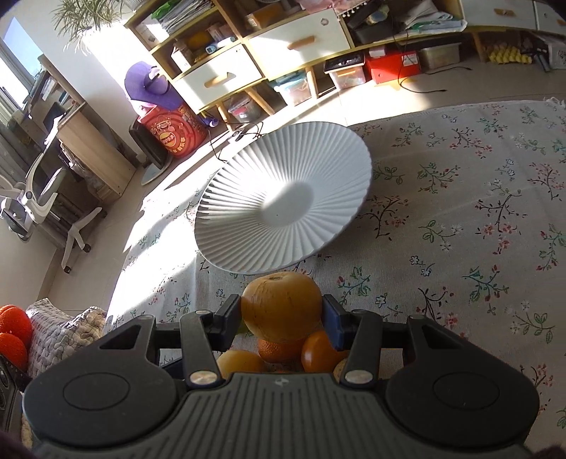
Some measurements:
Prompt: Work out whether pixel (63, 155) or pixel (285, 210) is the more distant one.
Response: Pixel (63, 155).

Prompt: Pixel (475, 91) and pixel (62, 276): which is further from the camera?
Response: Pixel (62, 276).

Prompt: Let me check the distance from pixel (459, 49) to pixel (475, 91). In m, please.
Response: 0.383 m.

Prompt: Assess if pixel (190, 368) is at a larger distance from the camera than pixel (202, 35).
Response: No.

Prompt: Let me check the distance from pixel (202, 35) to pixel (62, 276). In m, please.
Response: 1.888 m.

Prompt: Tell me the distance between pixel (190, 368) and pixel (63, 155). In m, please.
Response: 1.893 m.

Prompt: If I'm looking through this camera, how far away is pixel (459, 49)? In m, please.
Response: 0.772 m.

